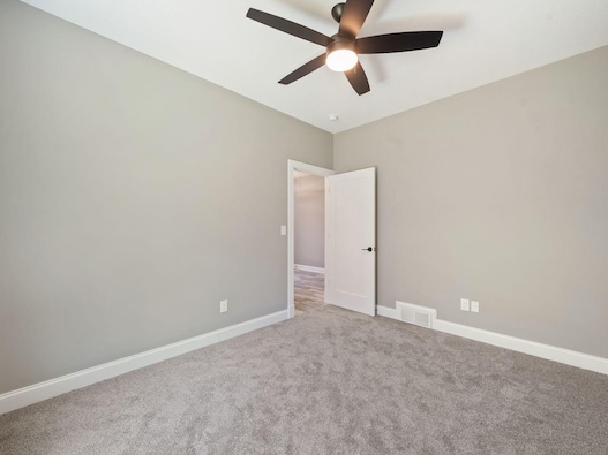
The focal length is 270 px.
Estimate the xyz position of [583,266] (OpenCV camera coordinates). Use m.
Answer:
(2.46, 0.34, 2.27)

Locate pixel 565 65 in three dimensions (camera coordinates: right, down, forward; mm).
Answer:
(2377, -1474, 2318)

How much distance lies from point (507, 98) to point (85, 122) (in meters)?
3.85

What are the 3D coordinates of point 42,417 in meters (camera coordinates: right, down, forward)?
(-1.70, 1.24, 1.83)

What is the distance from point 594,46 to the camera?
2.15 meters

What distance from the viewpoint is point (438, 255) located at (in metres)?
3.16

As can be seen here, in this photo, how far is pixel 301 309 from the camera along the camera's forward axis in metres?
4.03

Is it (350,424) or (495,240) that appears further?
(495,240)

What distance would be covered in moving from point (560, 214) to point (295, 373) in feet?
9.10

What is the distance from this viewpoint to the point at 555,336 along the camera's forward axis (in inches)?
94.7

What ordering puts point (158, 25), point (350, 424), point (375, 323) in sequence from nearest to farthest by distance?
point (350, 424) → point (158, 25) → point (375, 323)

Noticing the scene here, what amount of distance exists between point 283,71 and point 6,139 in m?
2.17

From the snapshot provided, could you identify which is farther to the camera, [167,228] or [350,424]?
[167,228]

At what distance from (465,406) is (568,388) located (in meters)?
0.91

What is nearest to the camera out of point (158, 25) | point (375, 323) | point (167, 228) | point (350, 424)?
point (350, 424)

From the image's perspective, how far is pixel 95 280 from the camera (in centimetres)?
220

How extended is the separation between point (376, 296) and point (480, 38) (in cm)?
303

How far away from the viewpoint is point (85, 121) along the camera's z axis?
84.2 inches

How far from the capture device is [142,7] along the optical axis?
1920 millimetres

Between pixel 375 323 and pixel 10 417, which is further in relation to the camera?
pixel 375 323

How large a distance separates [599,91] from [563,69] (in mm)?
357

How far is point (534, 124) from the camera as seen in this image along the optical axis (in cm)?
249

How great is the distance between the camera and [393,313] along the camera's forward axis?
11.6 feet
